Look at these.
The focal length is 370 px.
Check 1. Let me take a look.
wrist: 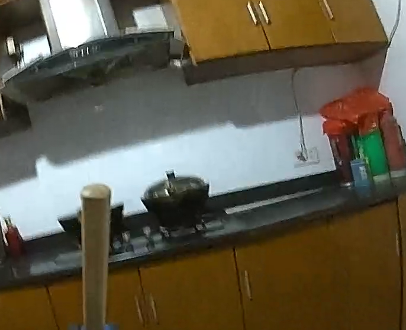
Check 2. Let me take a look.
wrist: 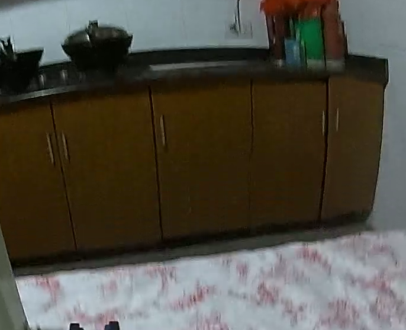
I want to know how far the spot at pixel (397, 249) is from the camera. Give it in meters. I'd estimate 0.48 m.
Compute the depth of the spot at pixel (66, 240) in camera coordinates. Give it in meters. The spot at pixel (66, 240) sits about 1.46 m away.
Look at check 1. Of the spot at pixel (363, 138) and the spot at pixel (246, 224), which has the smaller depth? The closer one is the spot at pixel (246, 224).
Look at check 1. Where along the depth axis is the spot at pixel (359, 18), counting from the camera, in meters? About 1.75 m from the camera.
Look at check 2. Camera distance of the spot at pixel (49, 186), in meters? About 1.37 m from the camera.
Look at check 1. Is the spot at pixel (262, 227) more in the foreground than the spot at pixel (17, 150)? yes
